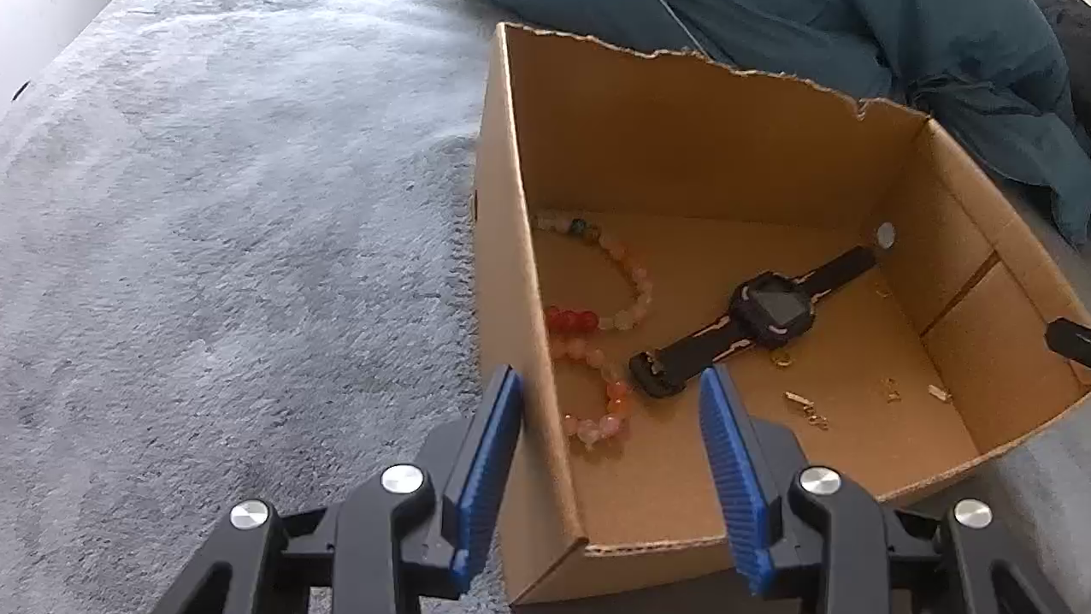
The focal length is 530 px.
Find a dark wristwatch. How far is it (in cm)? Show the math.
Location: (769, 307)
Opposite edges: (739, 285), (768, 348)
Size in the image = √((768 − 739)² + (348 − 285)²) = 69 px
Real size ≈ 3.9 cm
Depth = focal length × real size ÷ size in the image = 530 × 3.9 ÷ 69 = 30.0 cm
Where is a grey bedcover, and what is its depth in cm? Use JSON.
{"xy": [199, 272], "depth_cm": 19.1}
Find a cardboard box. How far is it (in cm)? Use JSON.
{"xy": [726, 176], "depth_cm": 31.6}
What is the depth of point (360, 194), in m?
0.257
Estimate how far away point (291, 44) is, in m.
0.331
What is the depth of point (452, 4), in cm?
46.8
